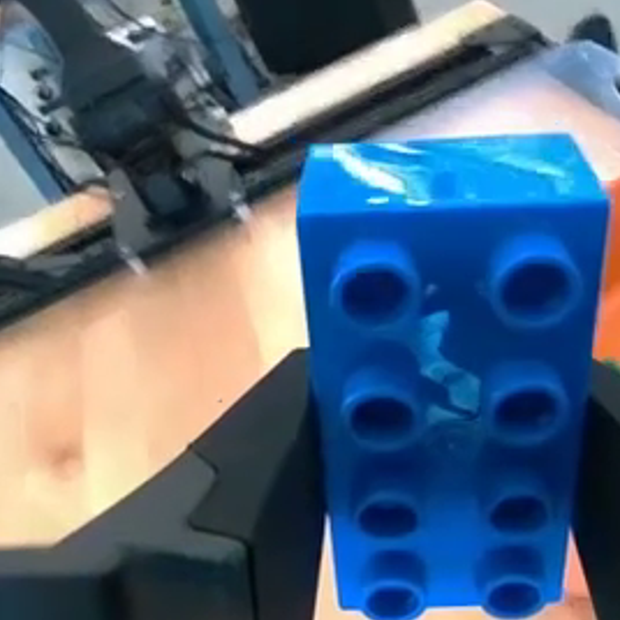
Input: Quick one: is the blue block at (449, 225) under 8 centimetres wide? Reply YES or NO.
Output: YES.
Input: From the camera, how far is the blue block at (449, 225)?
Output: 7.7 centimetres.
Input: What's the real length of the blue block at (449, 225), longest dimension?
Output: 6.2 centimetres.
